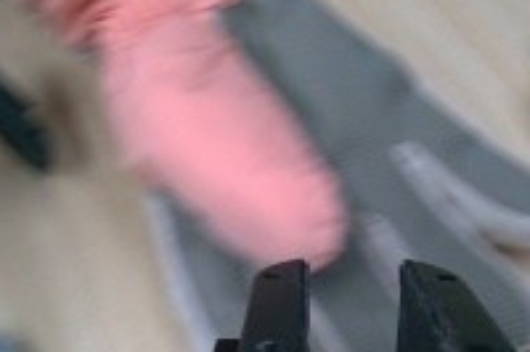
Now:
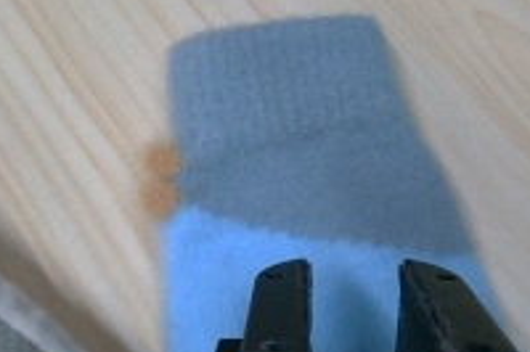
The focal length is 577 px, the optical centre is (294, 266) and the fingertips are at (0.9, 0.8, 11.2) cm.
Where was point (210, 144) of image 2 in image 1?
out of view
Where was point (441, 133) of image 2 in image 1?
out of view
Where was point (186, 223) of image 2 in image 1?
out of view
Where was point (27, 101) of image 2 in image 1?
[447, 46]
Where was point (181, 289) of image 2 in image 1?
out of view
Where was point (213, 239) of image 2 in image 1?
out of view
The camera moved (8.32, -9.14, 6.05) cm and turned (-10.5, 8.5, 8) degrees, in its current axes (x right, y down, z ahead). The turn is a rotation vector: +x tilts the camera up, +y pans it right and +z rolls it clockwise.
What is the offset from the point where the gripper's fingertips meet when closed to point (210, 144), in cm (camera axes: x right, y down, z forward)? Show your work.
Match in image 1: out of view, so can't triangulate
Depth by eye ≈ 14.8 cm
Right of the camera = (x − centre x) × depth / focal length = (210 − 294) × 14.8 / 577 = -2.2 cm
Down from the camera = (y − centre y) × depth / focal length = (144 − 266) × 14.8 / 577 = -3.1 cm
Offset = (right, down, depth) − fingertips = (-2.2, -3.1, 14.8) − (0.9, 0.8, 11.2) = (-3.1, -3.9, 3.6) cm
Would closing now pinch that exact spot? no
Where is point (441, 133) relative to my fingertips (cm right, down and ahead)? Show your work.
Match in image 1: out of view, so can't triangulate
Depth by eye ≈ 15.0 cm
Right of the camera = (x − centre x) × depth / focal length = (441 − 294) × 15.0 / 577 = 3.8 cm
Down from the camera = (y − centre y) × depth / focal length = (133 − 266) × 15.0 / 577 = -3.5 cm
Offset = (right, down, depth) − fingertips = (3.8, -3.5, 15.0) − (0.9, 0.8, 11.2) = (2.9, -4.3, 3.8) cm
Would closing now pinch that exact spot? no
